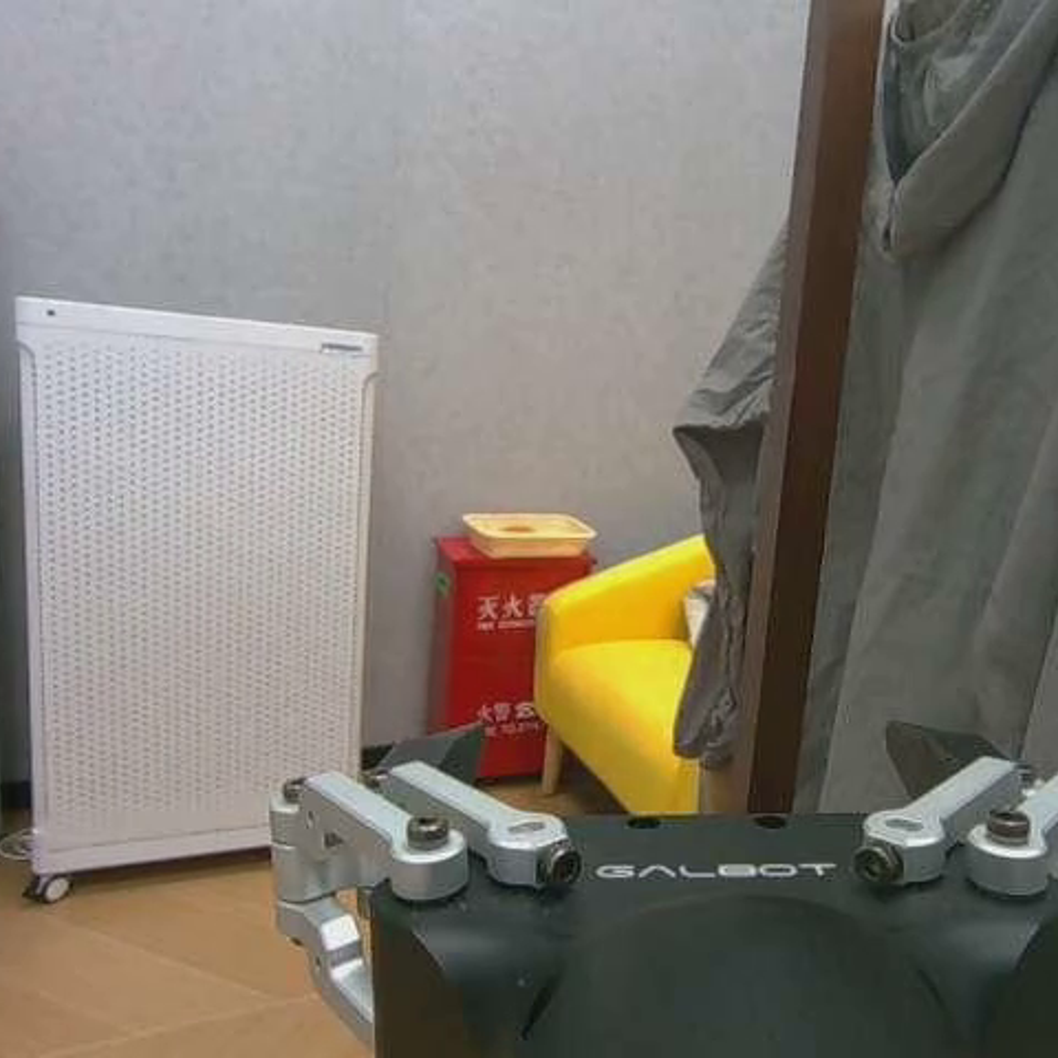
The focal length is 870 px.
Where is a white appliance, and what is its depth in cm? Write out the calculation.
Pixel: (195, 446)
Edge pixels: (197, 318), (197, 854)
Apparent size = 854 − 318 = 536 px
Physical size ≈ 102.3 cm
Depth = focal length × physical size / apparent size = 870 × 102.3 / 536 = 166.0 cm
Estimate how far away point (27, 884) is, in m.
1.66
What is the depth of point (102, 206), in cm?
170.9
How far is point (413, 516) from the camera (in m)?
2.11
